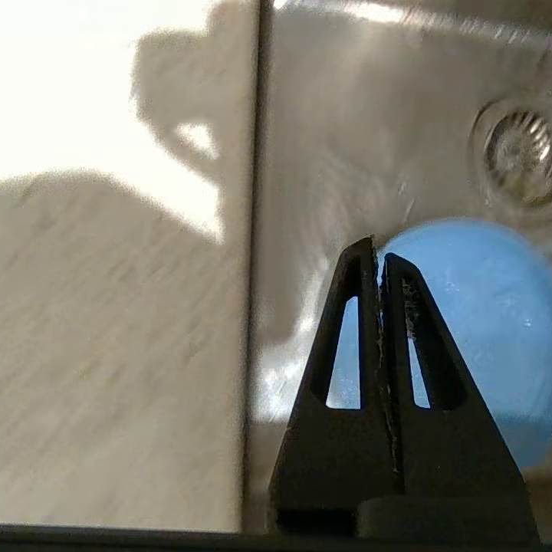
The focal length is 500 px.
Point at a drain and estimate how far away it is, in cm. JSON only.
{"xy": [524, 163], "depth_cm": 42.9}
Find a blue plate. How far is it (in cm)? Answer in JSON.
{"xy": [499, 296], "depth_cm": 39.0}
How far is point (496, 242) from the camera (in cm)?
39.0
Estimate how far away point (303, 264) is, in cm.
38.1
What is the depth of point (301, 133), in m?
0.387
